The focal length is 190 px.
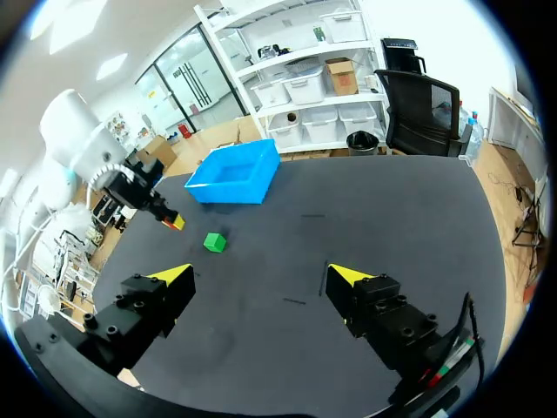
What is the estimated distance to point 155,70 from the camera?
2.822 meters

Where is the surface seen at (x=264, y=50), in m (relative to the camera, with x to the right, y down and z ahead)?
(-0.029, -1.170, 1.044)

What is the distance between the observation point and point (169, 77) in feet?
9.674

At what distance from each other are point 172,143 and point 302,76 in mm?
4045

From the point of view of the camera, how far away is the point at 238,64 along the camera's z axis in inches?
96.80

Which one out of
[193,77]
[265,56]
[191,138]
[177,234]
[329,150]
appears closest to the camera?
[177,234]

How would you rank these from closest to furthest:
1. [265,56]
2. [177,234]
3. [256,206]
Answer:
[256,206] < [177,234] < [265,56]

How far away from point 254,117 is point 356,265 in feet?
5.023

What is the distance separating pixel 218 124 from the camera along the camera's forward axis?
3560mm

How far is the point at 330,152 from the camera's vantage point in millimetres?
1542

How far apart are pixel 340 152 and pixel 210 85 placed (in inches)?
119.80

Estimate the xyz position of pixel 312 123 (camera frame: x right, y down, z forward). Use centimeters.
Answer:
(36.3, -64.8, 136.1)

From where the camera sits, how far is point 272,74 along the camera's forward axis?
1.518 meters

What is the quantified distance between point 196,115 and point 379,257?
438.0cm

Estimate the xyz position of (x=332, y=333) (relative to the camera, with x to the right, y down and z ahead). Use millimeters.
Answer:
(87, 175, 191)

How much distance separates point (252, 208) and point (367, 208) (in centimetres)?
24.5

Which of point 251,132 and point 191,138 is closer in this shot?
point 251,132

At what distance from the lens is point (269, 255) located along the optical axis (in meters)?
0.318

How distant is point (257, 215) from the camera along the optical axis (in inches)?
15.60

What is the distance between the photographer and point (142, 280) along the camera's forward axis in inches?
2.47

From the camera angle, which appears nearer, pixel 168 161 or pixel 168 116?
pixel 168 161

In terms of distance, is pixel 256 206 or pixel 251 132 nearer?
pixel 256 206

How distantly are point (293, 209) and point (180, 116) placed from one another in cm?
451.7
